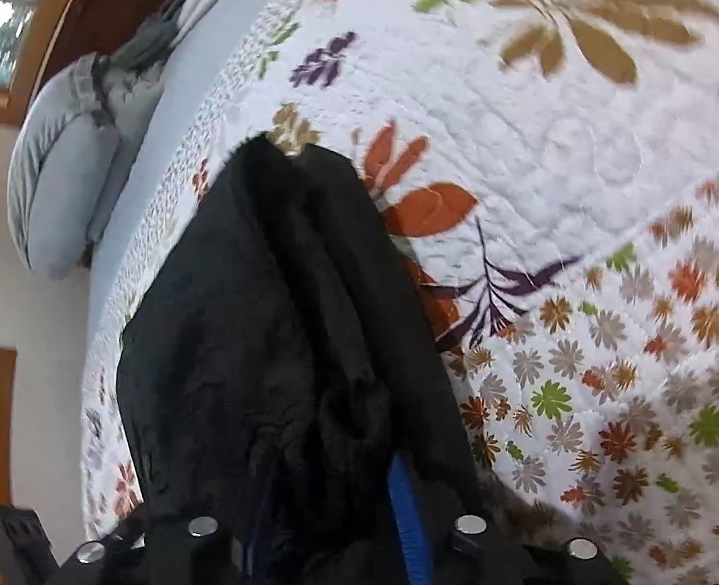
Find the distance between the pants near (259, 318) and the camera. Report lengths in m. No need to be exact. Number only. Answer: 0.16
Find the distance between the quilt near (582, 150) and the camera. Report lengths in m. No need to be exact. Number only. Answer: 0.13
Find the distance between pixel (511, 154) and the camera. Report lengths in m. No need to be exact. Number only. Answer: 0.16
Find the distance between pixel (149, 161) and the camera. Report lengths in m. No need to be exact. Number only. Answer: 0.85
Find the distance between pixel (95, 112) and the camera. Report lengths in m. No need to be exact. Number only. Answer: 0.87
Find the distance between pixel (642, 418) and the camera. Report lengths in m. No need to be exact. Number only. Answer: 0.10
